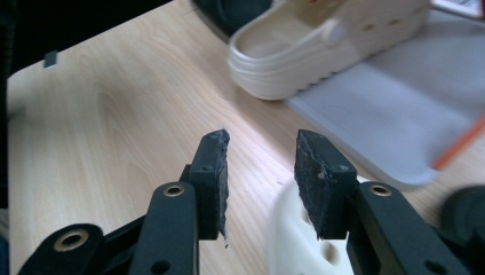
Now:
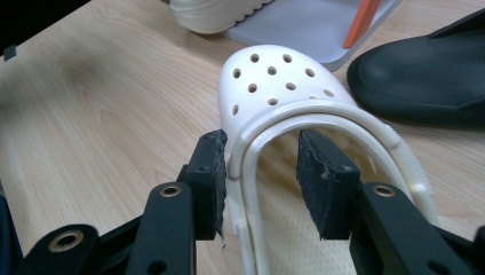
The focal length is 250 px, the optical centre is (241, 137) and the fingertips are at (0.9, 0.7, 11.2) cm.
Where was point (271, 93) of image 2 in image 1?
out of view
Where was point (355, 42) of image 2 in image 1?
[448, 164]
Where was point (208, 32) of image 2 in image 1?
[265, 98]
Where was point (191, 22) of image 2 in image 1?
[248, 85]
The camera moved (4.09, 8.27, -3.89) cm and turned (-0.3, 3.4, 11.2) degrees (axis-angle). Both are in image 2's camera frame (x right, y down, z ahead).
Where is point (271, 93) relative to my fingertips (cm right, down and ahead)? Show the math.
In image 1: out of view, so can't triangulate
Estimated depth: about 15.2 cm
Right of the camera = (x - centre x) * depth / focal length = (271 - 241) * 15.2 / 250 = 1.8 cm
Down from the camera = (y - centre y) * depth / focal length = (93 - 137) * 15.2 / 250 = -2.7 cm
Offset = (right, down, depth) - fingertips = (1.8, -2.7, 15.2) - (0.9, 0.7, 11.2) = (0.9, -3.4, 4.0) cm
Between the fingers? no
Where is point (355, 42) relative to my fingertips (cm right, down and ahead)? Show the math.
In image 1: (448, 164)
Lens distortion: small
Without the rotation = (448, 164) rotated by (0.3, -3.4, -11.2) degrees = (425, 124)
Disparity in y = 124 - 42 = 82 px
Pixels from centre = 124 - 137 = -13 px
Depth = (focal length * move down - pixels from centre * move ahead) / disparity = (250 * 8.27 - (-13) * (-3.89)) / 82 = (2067.5 - 50.57) / 82 = 2016.93 / 82 = 24.6 cm
Right of the camera = (x - centre x) * depth / focal length = (355 - 241) * 24.6 / 250 = 11.2 cm
Down from the camera = (y - centre y) * depth / focal length = (42 - 137) * 24.6 / 250 = -9.3 cm
Offset = (right, down, depth) - fingertips = (11.2, -9.3, 24.6) - (0.9, 0.7, 11.2) = (10.3, -10.0, 13.4) cm
Between the fingers? no
